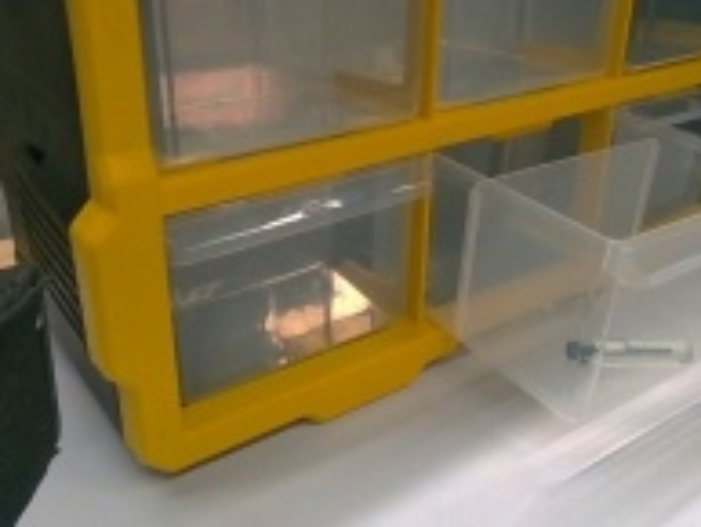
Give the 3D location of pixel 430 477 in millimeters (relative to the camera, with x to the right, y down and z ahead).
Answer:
(31, 82, 306)

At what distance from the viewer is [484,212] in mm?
308

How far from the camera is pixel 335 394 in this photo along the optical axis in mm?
330

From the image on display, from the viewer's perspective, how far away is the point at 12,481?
0.272 ft

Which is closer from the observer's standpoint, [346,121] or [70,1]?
[70,1]

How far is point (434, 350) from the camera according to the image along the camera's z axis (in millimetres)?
357

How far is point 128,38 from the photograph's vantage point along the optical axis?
0.735 ft

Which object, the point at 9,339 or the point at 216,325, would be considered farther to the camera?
the point at 216,325

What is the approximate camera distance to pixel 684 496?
30.0 cm

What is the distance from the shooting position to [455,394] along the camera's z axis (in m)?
0.35

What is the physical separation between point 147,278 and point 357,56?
0.11 meters

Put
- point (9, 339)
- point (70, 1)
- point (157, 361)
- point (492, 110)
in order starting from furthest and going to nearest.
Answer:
point (492, 110)
point (157, 361)
point (70, 1)
point (9, 339)

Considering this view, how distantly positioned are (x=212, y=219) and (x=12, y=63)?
4.02 inches

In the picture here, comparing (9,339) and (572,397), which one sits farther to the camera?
(572,397)

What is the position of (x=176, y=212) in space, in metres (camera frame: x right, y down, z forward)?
(-0.057, -0.017, 0.257)

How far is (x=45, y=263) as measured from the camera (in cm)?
32.9

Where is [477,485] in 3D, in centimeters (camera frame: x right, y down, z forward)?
(4.8, 8.4, 30.3)

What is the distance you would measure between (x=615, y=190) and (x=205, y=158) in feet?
0.65

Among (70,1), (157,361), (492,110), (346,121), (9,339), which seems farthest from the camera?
(492,110)

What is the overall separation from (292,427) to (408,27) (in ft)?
0.55

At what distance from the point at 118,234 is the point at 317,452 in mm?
128

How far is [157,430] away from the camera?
279 mm

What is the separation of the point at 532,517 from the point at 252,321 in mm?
127
